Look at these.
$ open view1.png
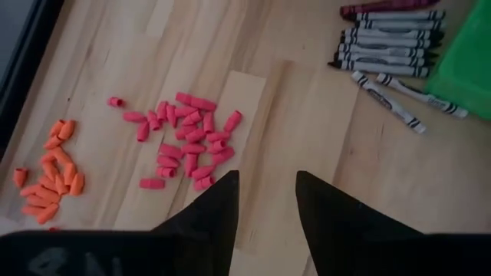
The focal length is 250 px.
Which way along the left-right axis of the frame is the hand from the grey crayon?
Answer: left
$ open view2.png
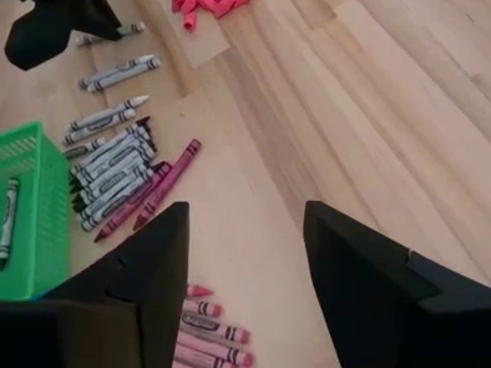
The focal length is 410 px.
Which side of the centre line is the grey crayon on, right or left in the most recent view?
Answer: left
